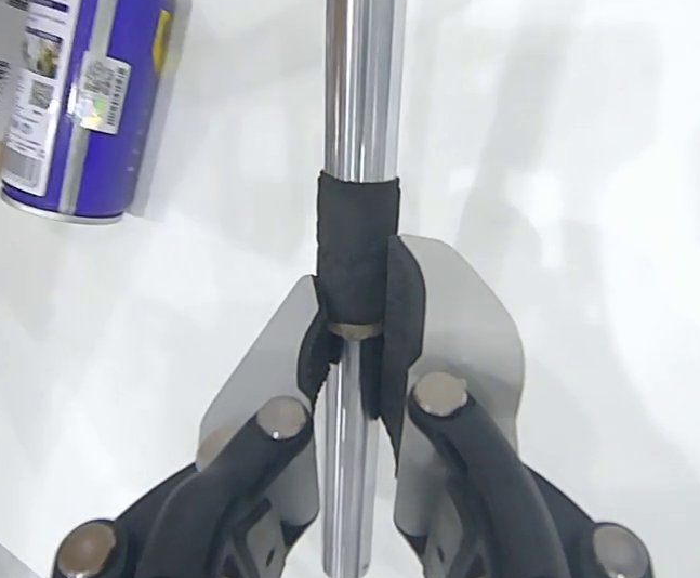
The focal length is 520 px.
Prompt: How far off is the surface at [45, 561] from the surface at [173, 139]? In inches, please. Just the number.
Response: 9.6

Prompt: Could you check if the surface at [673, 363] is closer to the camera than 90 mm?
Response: No.

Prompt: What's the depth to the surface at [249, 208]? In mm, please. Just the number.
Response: 205

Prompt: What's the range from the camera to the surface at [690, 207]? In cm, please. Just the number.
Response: 14.0

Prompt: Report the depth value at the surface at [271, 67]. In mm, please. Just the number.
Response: 190

